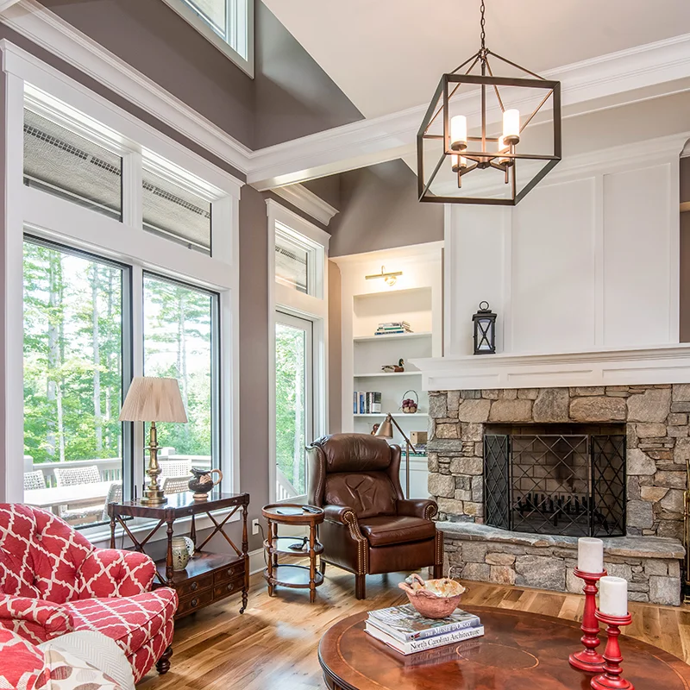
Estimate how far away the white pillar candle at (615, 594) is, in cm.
174.6
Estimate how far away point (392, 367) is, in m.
5.988
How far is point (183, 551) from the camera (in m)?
3.277
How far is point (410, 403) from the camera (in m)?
5.805
